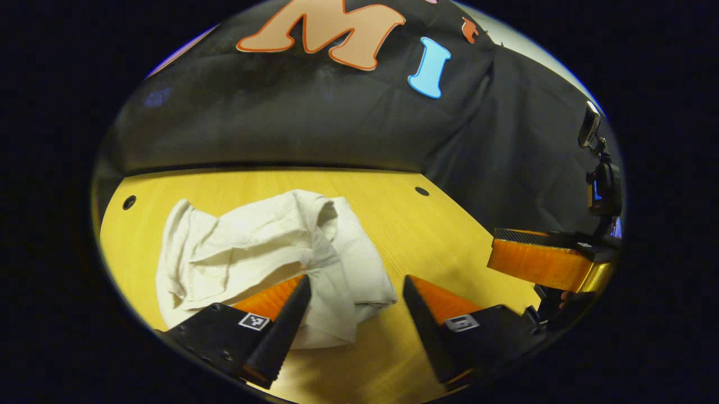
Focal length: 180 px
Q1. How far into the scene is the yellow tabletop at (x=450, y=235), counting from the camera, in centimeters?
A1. 40.2

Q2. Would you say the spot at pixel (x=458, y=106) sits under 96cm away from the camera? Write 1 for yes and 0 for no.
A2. 1

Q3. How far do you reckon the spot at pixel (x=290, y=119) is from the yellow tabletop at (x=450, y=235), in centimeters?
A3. 47.0

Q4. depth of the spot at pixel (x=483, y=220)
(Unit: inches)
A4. 22.7

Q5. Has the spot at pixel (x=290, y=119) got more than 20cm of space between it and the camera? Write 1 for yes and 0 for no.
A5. 1

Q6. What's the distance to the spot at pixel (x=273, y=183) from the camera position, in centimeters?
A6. 35.6

